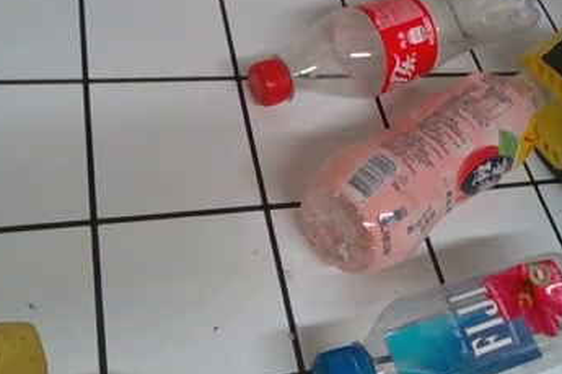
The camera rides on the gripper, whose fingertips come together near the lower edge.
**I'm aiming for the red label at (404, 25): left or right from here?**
Right

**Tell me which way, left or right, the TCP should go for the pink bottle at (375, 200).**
Right

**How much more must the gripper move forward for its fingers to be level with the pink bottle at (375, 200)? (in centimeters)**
21.8 cm

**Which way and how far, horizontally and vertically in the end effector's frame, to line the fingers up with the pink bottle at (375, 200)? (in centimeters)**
Right: 3.0 cm, down: 11.6 cm

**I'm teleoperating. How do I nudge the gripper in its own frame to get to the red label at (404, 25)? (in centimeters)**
Right: 5.8 cm, down: 6.2 cm, forward: 35.0 cm

